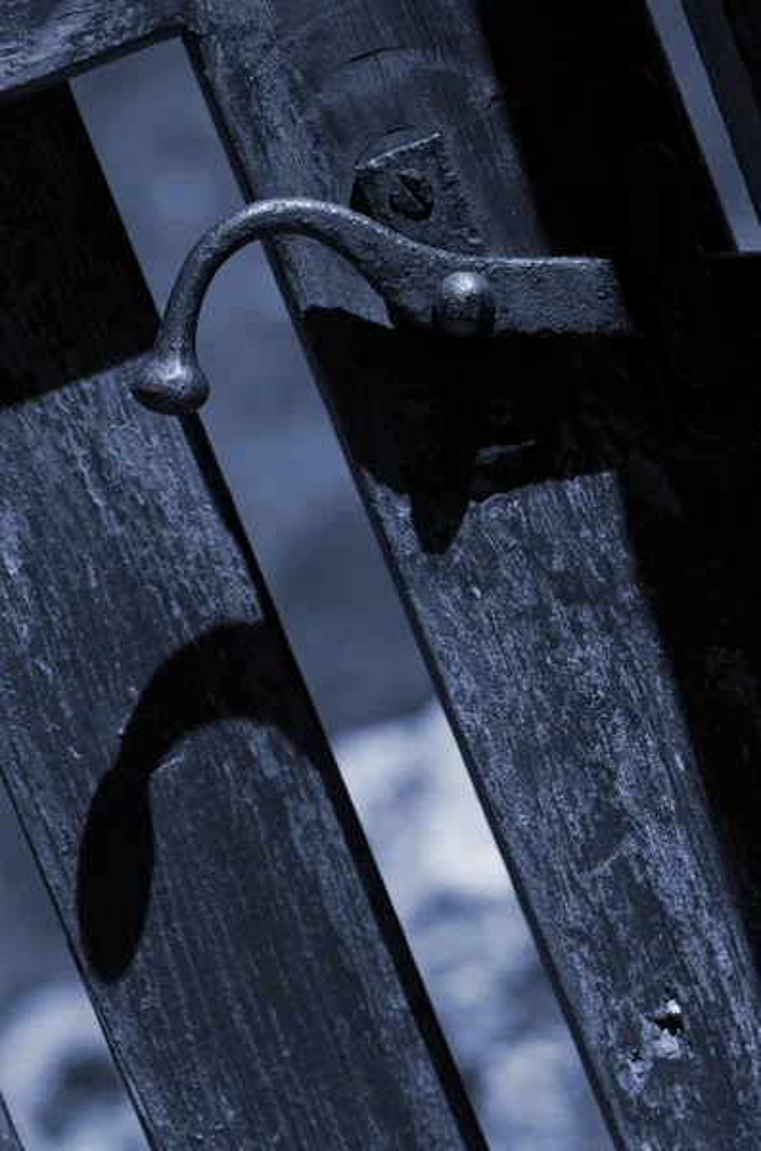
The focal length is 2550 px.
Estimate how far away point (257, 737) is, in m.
0.77
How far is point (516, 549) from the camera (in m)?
0.72
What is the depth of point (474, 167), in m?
0.71
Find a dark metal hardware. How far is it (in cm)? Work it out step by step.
Position in the image: (395, 281)
Edges: (169, 300), (614, 281)
Size in pixels = √((614 − 169)² + (300 − 281)²) = 445 px
True size ≈ 12.0 cm
Depth = focal length × true size ÷ size in pixels = 2550 × 12.0 ÷ 445 = 68.8 cm
